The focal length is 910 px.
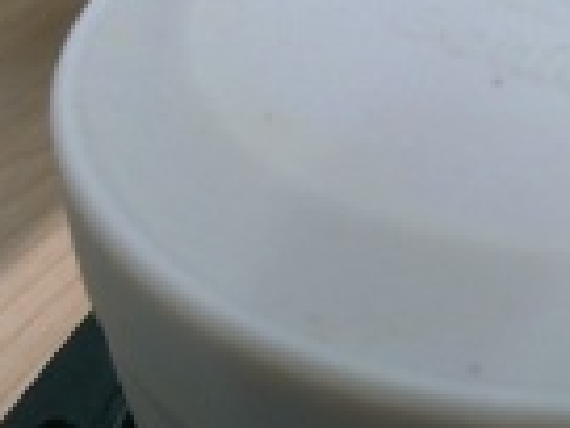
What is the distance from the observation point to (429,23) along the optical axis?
6.7 centimetres

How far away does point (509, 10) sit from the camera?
0.068m

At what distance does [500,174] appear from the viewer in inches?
2.19

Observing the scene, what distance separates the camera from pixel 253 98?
0.201 feet

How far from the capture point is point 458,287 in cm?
5.0

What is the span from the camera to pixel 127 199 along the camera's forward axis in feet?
0.181

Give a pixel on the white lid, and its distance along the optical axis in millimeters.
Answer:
(538, 136), 58 millimeters

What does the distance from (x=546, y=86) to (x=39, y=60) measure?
8.97 inches

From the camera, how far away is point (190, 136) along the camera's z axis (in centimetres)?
5.9

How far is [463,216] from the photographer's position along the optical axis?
0.053 metres

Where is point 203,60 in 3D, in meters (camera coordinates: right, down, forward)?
(-0.005, -0.010, 0.064)

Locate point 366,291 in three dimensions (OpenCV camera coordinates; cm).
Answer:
(0.5, 0.4, 5.0)

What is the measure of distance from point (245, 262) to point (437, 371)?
1.3 cm
